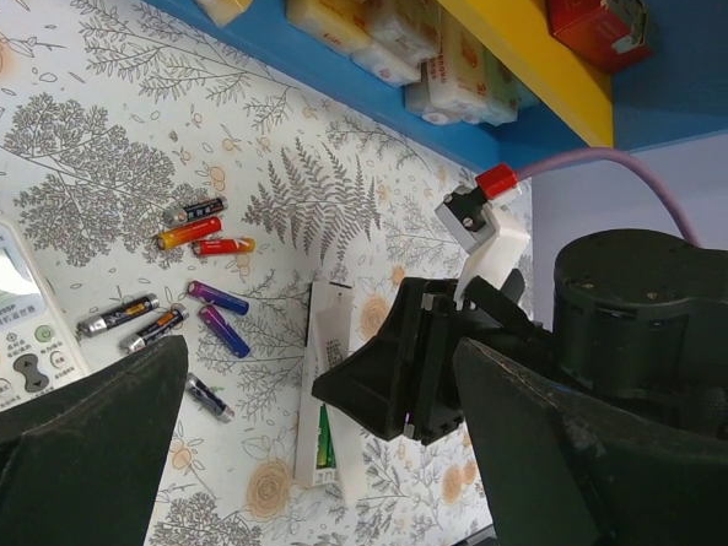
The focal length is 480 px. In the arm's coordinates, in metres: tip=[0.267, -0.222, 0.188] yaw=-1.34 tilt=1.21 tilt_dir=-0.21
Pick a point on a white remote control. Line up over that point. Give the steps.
White remote control: pixel (11, 350)
Going straight down, the gripper lands at: (93, 351)
Error right in the picture: about -0.044 m
Error up in the picture: about 0.000 m
Picture right, in the arm's axes = (cos(yaw), sin(yaw)) = (cos(-1.34), sin(-1.34)) = (0.229, -0.973)
Picture up, in the arm's axes = (-sin(yaw), cos(yaw)) = (0.973, 0.229)
Move = error right * picture right + error up * picture up = -0.044 * (0.229, -0.973) + 0.000 * (0.973, 0.229) = (-0.010, 0.043) m
New position = tip + move = (0.267, -0.222) + (-0.010, 0.043) = (0.257, -0.179) m
Distance to move = sqrt((-0.010)^2 + 0.043^2) = 0.044 m
Lined up to begin with (within 0.02 m)? 0.044 >= 0.02, so no
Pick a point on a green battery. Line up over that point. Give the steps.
Green battery: pixel (325, 442)
Going straight down, the gripper lands at: (93, 351)
Error right in the picture: about 0.164 m
Error up in the picture: about -0.064 m
Picture right, in the arm's axes = (cos(yaw), sin(yaw)) = (cos(-1.34), sin(-1.34)) = (0.229, -0.973)
Picture up, in the arm's axes = (-sin(yaw), cos(yaw)) = (0.973, 0.229)
Move = error right * picture right + error up * picture up = 0.164 * (0.229, -0.973) + (-0.064) * (0.973, 0.229) = (-0.025, -0.174) m
New position = tip + move = (0.267, -0.222) + (-0.025, -0.174) = (0.242, -0.396) m
Distance to move = sqrt((-0.025)^2 + (-0.174)^2) = 0.176 m
Lined up to begin with (within 0.02 m)? 0.176 >= 0.02, so no
